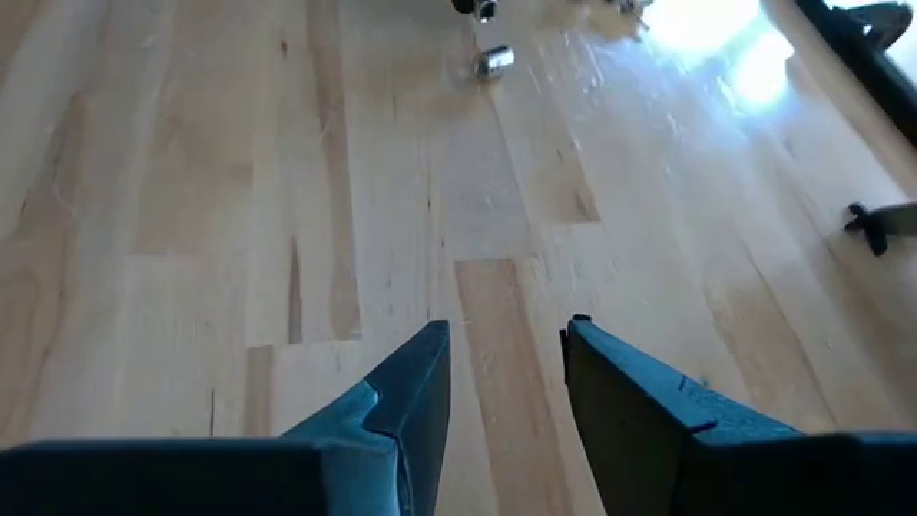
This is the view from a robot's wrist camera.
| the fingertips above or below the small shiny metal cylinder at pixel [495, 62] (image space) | below |
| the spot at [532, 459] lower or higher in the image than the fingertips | lower |
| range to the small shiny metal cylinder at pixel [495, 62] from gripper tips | 225 mm |
